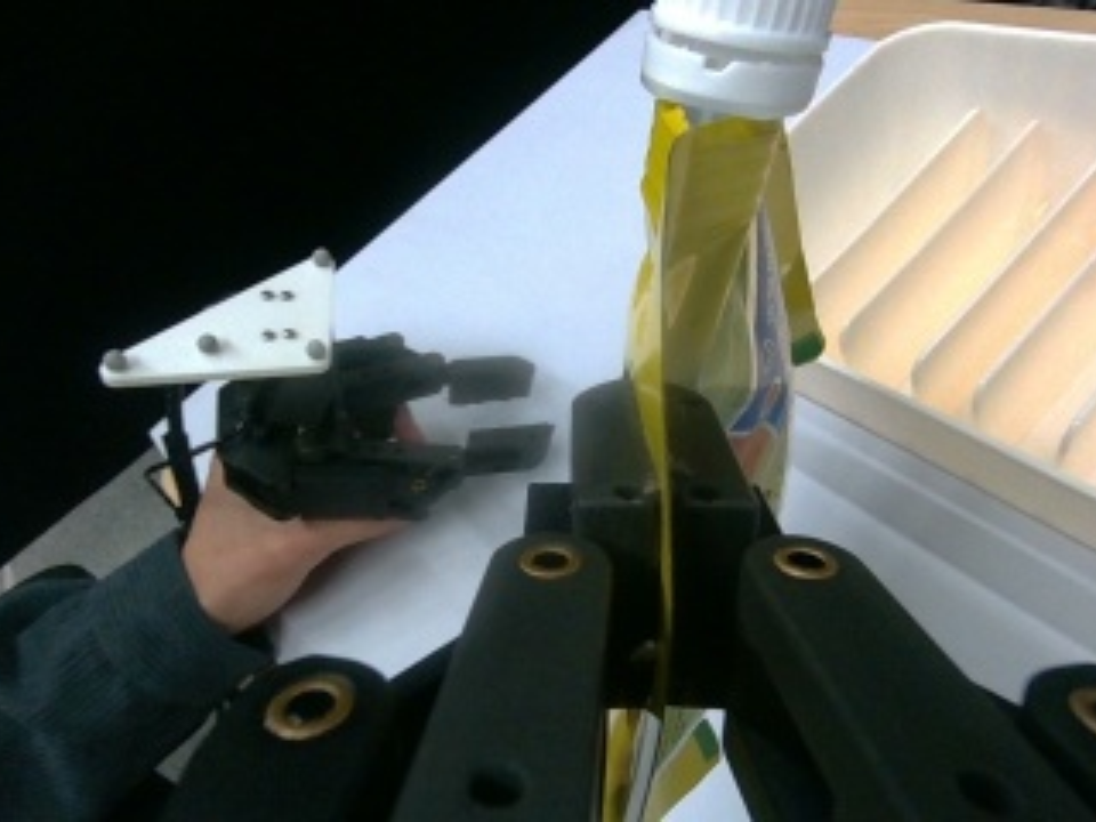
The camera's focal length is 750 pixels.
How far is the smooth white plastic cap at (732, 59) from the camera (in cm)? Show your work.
Physical span: about 2.0 cm
Edges: (642, 59), (823, 59)
Span in pixels = 823 - 642 = 181 px
Distance = focal length * physical span / span in pixels = 750 * 2.0 / 181 = 8.3 cm
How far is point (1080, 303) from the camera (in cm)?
28.2
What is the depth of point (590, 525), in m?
0.081
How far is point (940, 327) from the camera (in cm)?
31.2
